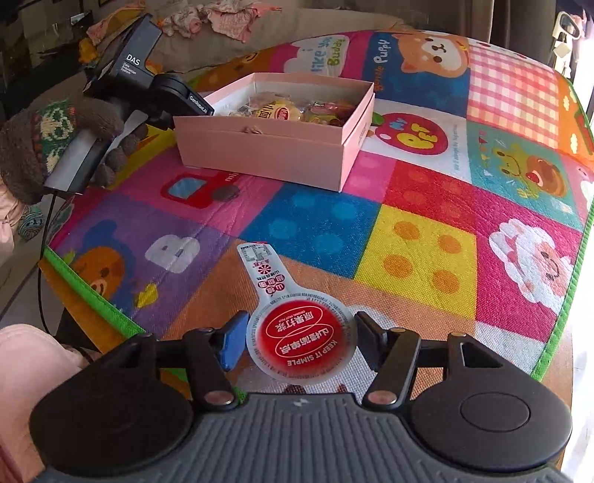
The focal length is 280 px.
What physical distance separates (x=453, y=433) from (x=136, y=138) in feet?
1.067

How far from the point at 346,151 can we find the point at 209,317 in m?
0.184

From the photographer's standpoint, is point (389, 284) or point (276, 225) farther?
point (276, 225)

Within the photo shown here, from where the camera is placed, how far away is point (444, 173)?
300 millimetres

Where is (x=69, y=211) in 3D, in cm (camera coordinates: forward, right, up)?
(26.2, -30.0, 5.2)

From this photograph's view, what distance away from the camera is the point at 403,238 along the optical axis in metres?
0.228

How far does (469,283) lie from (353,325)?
0.132 metres

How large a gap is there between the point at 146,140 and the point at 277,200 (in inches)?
11.56

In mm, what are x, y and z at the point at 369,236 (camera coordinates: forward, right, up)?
(229, 58, 12)

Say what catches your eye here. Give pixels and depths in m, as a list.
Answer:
- spoon-shaped sealed snack pack [297,338]: 0.120 m

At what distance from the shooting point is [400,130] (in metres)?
0.371

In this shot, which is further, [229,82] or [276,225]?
[229,82]

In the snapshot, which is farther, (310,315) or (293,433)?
(310,315)

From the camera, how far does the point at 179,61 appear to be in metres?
1.175

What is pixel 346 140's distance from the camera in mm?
234

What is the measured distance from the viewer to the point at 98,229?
0.777 ft

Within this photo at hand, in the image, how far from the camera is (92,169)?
0.205 meters

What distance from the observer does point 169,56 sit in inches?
45.95
